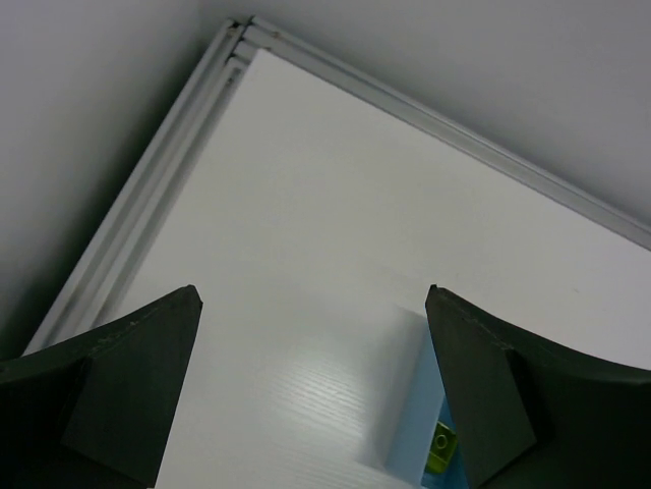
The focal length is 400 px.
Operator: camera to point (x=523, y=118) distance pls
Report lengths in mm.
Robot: 557 mm.
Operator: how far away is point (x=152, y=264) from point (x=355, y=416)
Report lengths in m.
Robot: 0.259 m.
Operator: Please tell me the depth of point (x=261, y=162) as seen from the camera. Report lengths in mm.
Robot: 460 mm.
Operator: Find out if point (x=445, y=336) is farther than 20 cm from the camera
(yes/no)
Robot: No.
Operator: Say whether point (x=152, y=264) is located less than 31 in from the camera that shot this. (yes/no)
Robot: Yes.
